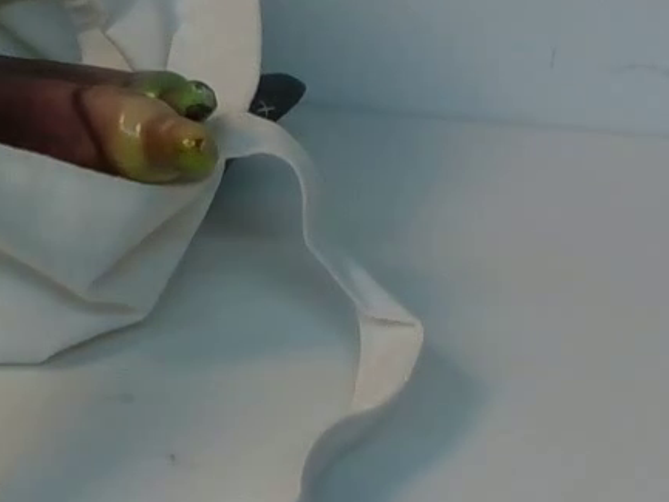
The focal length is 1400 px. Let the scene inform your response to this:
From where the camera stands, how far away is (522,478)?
391 mm

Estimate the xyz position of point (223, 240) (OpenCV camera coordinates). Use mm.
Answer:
(-39, -4, 487)

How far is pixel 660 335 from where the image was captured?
459 millimetres

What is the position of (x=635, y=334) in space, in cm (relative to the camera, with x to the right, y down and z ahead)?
(9.6, 2.7, 45.8)

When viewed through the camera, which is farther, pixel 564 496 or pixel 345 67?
pixel 345 67

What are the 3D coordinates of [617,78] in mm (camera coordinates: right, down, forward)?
(109, -67, 562)

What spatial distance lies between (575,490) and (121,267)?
14.3 cm

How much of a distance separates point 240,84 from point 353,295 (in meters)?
0.074

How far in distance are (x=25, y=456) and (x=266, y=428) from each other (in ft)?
0.229

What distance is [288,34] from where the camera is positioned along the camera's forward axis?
554 mm

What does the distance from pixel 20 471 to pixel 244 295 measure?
4.43 inches

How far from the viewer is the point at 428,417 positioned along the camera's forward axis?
41.0 cm

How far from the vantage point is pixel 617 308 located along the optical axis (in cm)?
47.1

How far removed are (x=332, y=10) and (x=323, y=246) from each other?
0.134 metres

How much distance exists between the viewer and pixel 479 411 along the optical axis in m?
0.416

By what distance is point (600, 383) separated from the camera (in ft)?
1.422

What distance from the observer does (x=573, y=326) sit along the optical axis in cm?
45.8

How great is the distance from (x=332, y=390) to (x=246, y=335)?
37 millimetres

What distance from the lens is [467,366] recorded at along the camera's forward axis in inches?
17.13
